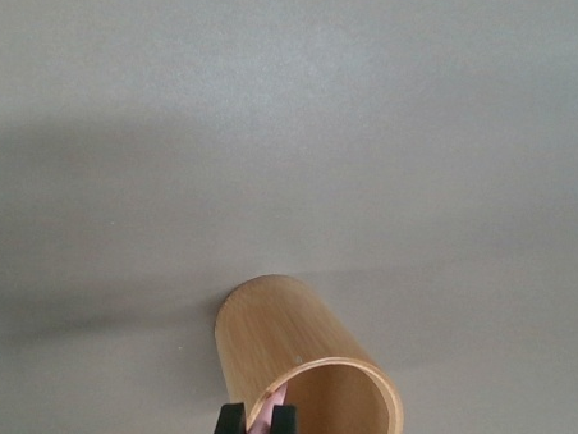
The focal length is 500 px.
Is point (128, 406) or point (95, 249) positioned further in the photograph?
point (128, 406)

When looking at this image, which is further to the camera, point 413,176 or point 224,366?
point 413,176

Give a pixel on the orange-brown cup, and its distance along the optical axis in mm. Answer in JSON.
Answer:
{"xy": [307, 384], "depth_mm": 328}

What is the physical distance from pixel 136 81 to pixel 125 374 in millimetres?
194

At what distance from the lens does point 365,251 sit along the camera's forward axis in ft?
1.17

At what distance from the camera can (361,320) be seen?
14.53 inches

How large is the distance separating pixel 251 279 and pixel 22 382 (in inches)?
6.56

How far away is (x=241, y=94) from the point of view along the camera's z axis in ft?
1.03

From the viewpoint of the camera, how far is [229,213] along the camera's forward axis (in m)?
0.33

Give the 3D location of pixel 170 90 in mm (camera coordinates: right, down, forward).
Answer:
(-72, -76, 305)

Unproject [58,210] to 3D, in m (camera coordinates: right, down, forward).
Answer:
(-0.142, -0.004, 0.305)

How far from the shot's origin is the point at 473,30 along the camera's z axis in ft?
1.12

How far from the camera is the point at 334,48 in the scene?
0.32 meters

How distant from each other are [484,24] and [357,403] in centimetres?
26.3

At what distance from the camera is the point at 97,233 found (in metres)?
0.31

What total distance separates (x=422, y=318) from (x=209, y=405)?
0.575 feet

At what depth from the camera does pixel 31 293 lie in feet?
1.02

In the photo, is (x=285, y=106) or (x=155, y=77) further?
(x=285, y=106)
